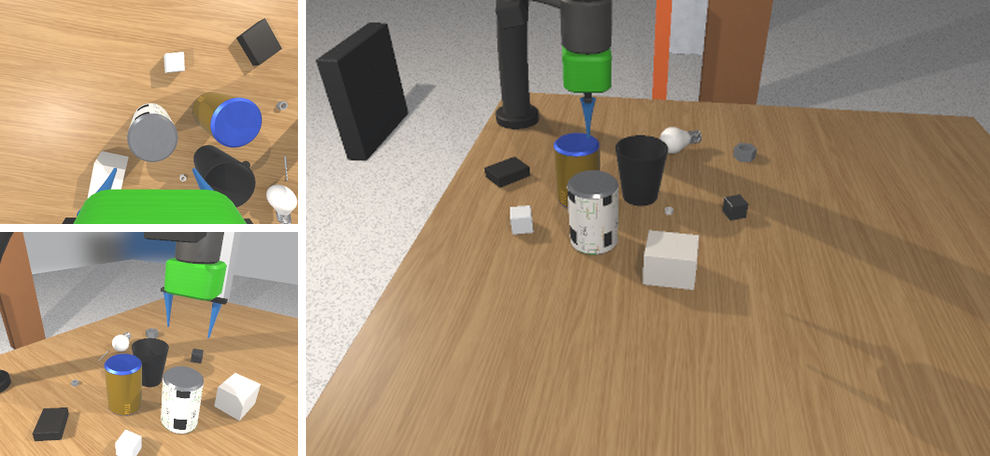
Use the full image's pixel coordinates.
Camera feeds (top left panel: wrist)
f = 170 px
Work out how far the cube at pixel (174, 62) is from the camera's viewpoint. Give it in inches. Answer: 11.8 inches
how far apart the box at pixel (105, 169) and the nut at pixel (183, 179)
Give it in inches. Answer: 6.8 inches
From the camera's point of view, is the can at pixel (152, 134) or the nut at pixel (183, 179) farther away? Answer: the nut
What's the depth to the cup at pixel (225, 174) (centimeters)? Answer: 34.1 centimeters
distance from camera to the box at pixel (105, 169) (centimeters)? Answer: 31.1 centimeters
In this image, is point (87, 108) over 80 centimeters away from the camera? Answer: no
